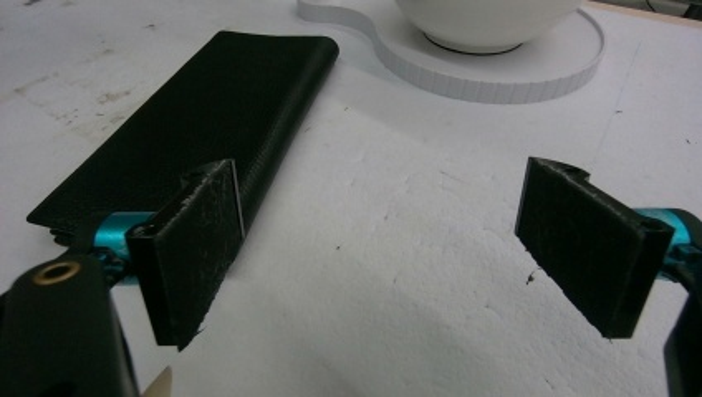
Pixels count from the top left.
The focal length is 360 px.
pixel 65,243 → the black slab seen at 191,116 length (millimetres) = 86
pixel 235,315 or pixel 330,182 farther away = pixel 330,182
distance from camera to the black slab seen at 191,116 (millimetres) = 199
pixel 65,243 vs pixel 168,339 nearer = pixel 168,339
